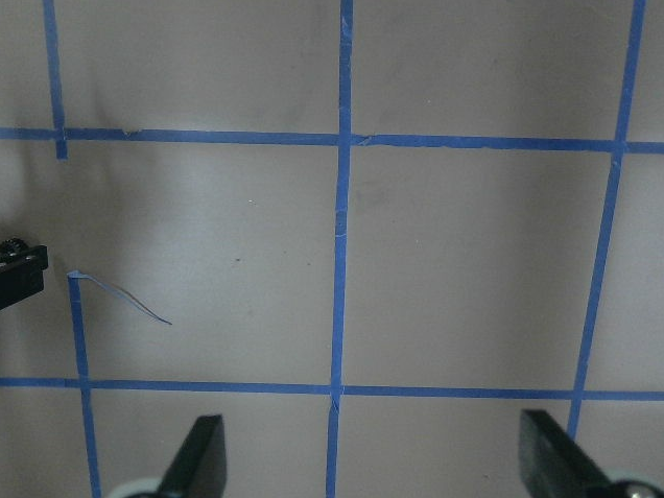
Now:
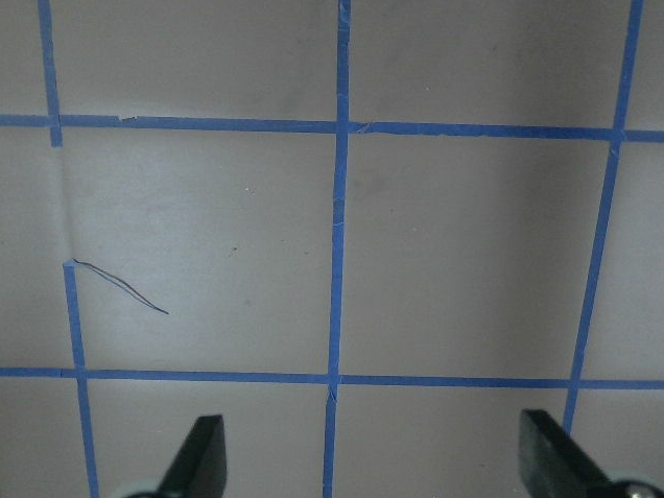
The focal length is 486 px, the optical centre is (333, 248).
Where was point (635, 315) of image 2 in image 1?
[638, 326]
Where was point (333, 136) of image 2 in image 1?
[335, 148]
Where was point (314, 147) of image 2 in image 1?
[317, 160]
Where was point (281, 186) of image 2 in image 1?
[283, 198]
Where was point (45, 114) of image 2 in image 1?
[51, 127]
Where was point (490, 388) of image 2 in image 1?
[493, 399]
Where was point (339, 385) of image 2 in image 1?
[342, 396]
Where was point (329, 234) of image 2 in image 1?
[331, 245]
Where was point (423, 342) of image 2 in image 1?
[425, 353]
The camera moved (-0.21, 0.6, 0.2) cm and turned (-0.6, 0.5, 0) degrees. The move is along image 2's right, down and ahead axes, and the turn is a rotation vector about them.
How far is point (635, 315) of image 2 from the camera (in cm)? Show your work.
Same point in image 1: (638, 326)
Lens distortion: small
Corrected for the turn = (638, 326) rotated by (0.6, -0.5, 0) degrees = (632, 320)
Disparity in y = 320 − 315 = 5 px, too small to triangulate
Depth by eye ≈ 46.3 cm
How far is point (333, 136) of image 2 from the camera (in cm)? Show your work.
Same point in image 1: (335, 148)
Lens distortion: small
Corrected for the turn = (335, 148) rotated by (0.6, -0.5, 0) degrees = (331, 143)
Disparity in y = 143 − 136 = 7 px, too small to triangulate
Depth by eye ≈ 42.0 cm
